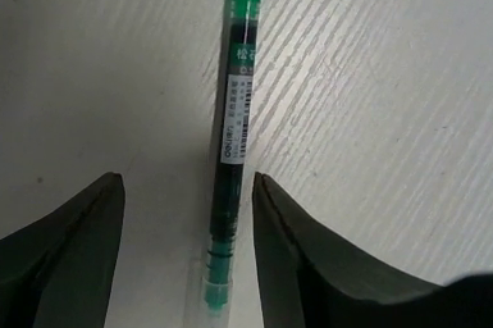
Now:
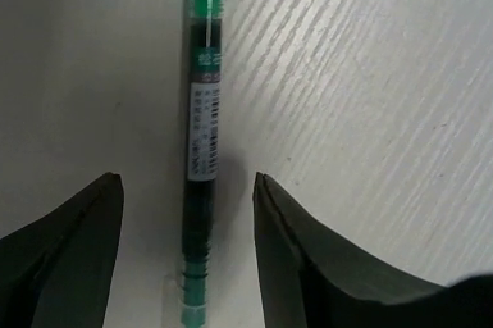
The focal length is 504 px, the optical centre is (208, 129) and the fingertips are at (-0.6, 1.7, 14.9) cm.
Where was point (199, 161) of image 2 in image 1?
[231, 145]
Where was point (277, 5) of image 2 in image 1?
[303, 14]
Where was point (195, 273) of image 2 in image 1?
[220, 252]
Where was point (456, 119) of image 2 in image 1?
[455, 122]
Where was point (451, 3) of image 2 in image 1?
[451, 19]
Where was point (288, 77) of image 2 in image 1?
[311, 77]
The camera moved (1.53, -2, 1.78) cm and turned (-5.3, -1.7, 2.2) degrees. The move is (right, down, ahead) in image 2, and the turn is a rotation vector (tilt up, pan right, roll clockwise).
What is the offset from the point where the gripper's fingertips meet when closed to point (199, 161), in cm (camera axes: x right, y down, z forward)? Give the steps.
In image 1: (231, 145)
Lens distortion: small
Corrected for the turn = (231, 145) rotated by (5.3, 1.7, -2.2) degrees = (246, 97)
Disparity in y = 97 - 161 = -64 px
Pixels from centre = 97 - 129 = -32 px
Depth = (focal length * move down - pixels from centre * move ahead) / disparity = (504 * (-2) - (-32) * 1.78) / (-64) = (-1008 - (-56.96)) / (-64) = -951.04 / (-64) = 14.9 cm
Right of the camera = (x - centre x) * depth / focal length = (199 - 208) * 14.9 / 504 = -0.3 cm
Down from the camera = (y - centre y) * depth / focal length = (161 - 129) * 14.9 / 504 = 0.9 cm
From the fingertips = (right, down, depth) - fingertips = (-0.3, 0.9, 14.9) - (-0.6, 1.7, 14.9) = (0.3, -0.8, 0.0) cm
Is that point where the fingertips would close? maybe
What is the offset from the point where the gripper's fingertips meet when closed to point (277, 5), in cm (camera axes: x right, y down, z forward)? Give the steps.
In image 1: (303, 14)
Lens distortion: small
Corrected for the turn = (303, 14) rotated by (5.3, 1.7, -2.2) degrees = (316, -41)
Disparity in y = -41 - 5 = -46 px
Pixels from centre = -41 - 129 = -170 px
Depth = (focal length * move down - pixels from centre * move ahead) / disparity = (504 * (-2) - (-170) * 1.78) / (-46) = (-1008 - (-302.6)) / (-46) = -705.4 / (-46) = 15.3 cm
Right of the camera = (x - centre x) * depth / focal length = (277 - 208) * 15.3 / 504 = 2.1 cm
Down from the camera = (y - centre y) * depth / focal length = (5 - 129) * 15.3 / 504 = -3.8 cm
From the fingertips = (right, down, depth) - fingertips = (2.1, -3.8, 15.3) - (-0.6, 1.7, 14.9) = (2.7, -5.5, 0.4) cm
Is that point where the fingertips would close? no
